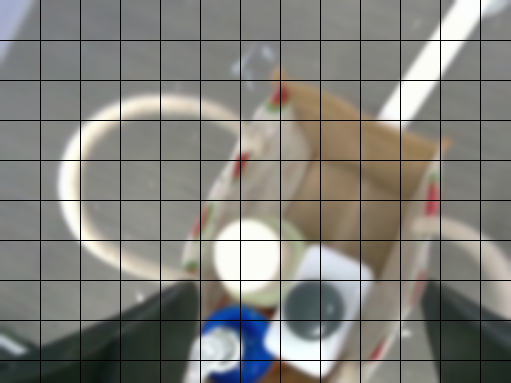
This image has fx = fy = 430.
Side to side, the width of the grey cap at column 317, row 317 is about 35 mm.
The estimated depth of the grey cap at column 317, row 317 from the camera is 242 mm.
